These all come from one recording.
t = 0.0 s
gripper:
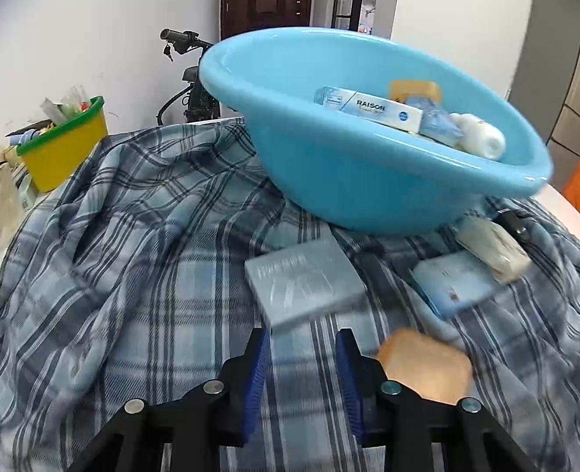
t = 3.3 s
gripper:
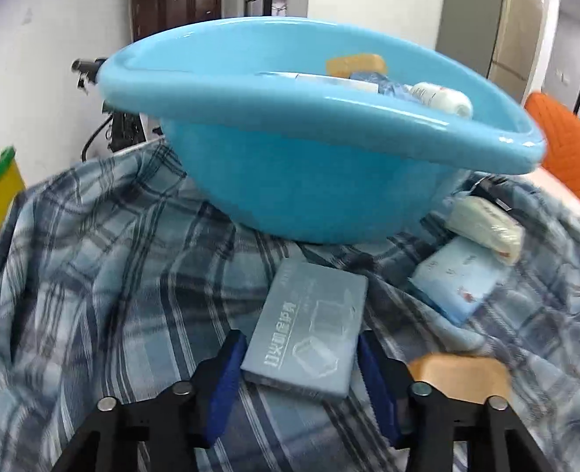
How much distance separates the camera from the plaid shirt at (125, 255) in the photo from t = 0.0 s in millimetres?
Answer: 188
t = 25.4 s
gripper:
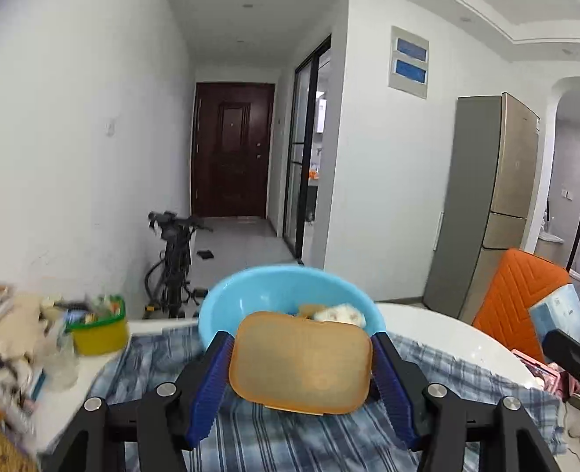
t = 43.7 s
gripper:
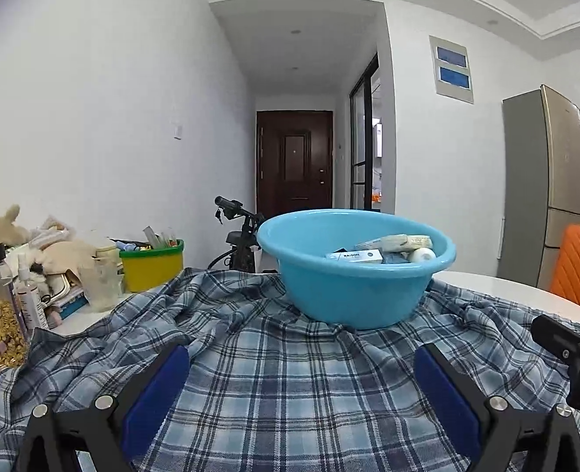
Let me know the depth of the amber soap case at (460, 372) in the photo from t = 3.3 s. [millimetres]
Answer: 97
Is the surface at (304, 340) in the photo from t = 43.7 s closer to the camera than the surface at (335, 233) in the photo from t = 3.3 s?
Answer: no
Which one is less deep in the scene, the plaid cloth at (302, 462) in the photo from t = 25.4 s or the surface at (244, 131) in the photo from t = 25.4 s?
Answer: plaid cloth at (302, 462) in the photo from t = 25.4 s
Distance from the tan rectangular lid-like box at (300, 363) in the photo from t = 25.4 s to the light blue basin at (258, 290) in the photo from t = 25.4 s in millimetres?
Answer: 438
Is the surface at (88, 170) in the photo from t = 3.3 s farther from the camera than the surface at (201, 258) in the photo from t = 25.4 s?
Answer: no
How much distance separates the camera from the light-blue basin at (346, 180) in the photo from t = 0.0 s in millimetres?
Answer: 153
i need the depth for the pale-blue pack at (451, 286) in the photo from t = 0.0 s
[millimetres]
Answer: 155
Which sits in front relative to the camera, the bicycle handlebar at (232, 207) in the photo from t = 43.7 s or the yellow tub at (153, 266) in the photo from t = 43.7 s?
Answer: yellow tub
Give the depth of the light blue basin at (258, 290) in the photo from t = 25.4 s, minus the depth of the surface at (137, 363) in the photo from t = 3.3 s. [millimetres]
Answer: 426
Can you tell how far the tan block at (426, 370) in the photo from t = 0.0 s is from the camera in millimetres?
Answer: 121
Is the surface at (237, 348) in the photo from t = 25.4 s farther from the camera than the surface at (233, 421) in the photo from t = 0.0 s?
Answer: yes
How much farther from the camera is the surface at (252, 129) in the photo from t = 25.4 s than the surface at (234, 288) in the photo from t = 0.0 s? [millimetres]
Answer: 3762
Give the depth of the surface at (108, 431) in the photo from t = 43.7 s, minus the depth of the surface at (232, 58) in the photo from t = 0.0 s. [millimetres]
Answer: -138
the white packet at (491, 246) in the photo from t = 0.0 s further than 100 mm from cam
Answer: yes
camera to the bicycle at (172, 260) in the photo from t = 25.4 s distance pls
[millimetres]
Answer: 1115
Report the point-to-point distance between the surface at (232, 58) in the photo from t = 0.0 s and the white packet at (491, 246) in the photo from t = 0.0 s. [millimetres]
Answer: 247
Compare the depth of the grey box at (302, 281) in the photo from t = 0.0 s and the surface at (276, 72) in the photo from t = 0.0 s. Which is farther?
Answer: surface at (276, 72) in the photo from t = 0.0 s
